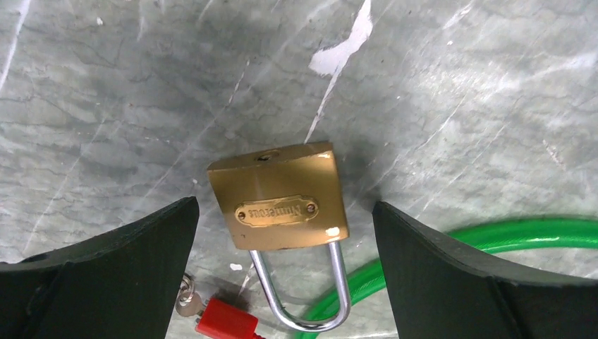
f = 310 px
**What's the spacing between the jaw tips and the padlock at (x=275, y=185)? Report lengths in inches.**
1.0 in

